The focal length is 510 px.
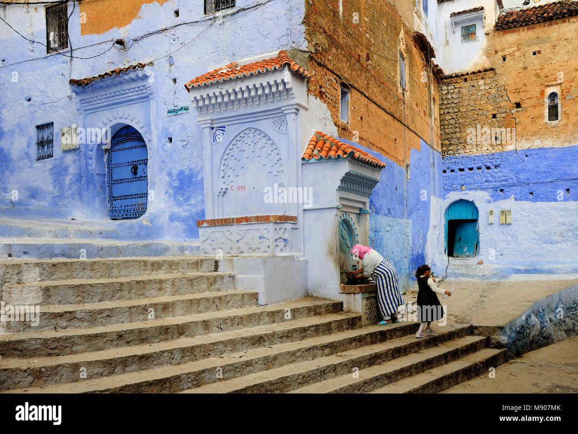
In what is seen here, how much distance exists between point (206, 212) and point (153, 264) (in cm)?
258

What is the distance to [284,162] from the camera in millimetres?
8180

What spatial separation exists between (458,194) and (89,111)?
11799mm

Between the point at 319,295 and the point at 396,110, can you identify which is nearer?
the point at 319,295

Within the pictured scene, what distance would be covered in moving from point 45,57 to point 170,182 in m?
4.60

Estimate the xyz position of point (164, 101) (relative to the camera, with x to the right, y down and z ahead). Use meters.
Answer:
(-2.42, -2.24, 9.85)

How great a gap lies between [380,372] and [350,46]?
6862mm

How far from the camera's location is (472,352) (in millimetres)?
8130

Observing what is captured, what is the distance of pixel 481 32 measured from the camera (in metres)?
16.9

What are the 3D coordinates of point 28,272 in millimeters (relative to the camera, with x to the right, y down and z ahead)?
(-2631, 557, 5120)

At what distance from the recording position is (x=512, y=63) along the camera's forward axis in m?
16.2

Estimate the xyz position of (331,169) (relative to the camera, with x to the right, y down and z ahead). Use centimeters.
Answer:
(67, -75, 795)

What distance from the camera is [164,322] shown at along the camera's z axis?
524cm

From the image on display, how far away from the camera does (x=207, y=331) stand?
5565 mm

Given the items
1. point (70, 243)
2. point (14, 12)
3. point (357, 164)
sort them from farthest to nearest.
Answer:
point (14, 12) → point (357, 164) → point (70, 243)

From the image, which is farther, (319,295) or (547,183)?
(547,183)

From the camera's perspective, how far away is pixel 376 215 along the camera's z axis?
449 inches

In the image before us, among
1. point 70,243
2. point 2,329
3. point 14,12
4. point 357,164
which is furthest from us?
point 14,12

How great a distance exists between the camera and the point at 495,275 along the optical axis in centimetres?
1568

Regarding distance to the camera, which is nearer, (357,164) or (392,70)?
(357,164)

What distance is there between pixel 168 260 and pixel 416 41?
1150 centimetres

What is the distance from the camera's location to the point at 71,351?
4434 millimetres
